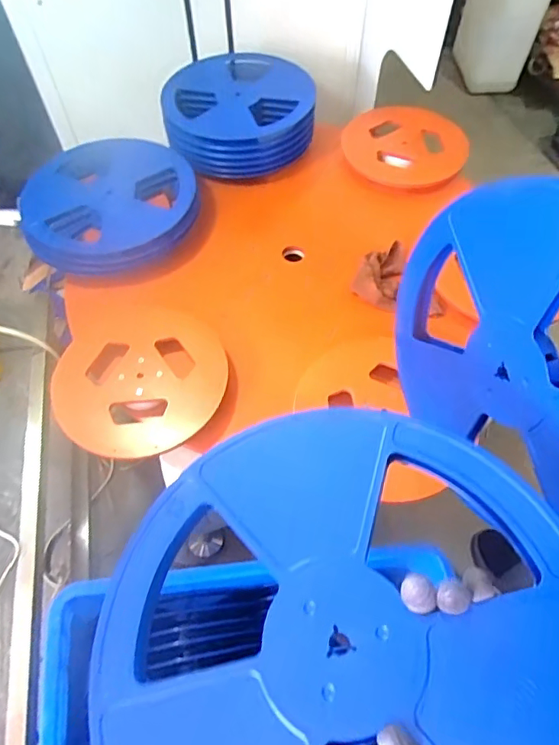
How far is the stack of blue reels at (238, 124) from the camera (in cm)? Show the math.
Opposite edges: (162, 114), (314, 114)
Physical span ≈ 33.7 cm
Span in the image = 314 - 162 = 152 px
Focal length ≈ 510 px
Distance = focal length × physical span / span in the image = 510 × 33.7 / 152 = 113.1 cm
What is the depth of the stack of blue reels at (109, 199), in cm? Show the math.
Opposite edges: (19, 207), (198, 207)
Physical span ≈ 35.7 cm
Span in the image = 198 - 19 = 179 px
Distance = focal length × physical span / span in the image = 510 × 35.7 / 179 = 101.7 cm
